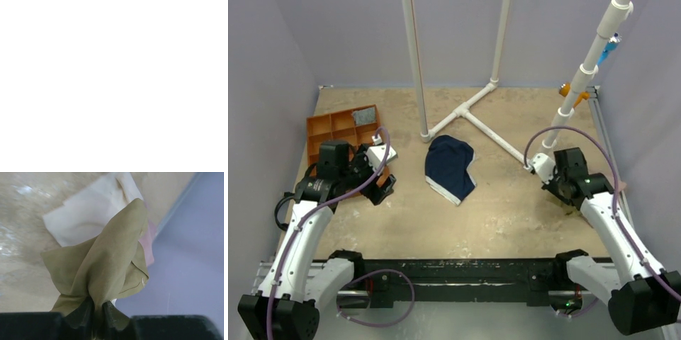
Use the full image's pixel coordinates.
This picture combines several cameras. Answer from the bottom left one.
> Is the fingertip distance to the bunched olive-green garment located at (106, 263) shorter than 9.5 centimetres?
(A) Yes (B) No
A
